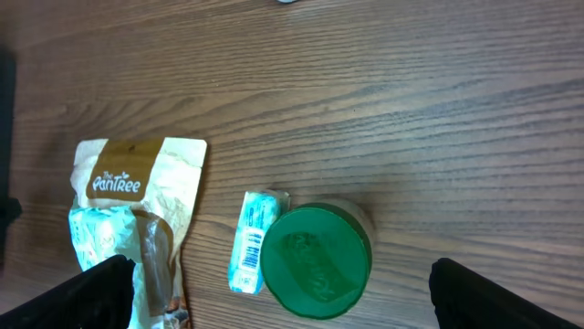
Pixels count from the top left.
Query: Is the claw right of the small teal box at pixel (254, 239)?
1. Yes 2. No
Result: 1
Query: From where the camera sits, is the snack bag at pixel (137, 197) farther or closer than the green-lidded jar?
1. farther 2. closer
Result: 1
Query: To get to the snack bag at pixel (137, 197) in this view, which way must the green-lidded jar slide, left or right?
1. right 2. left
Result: 2
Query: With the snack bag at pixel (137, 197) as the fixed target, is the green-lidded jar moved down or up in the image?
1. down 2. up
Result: 2
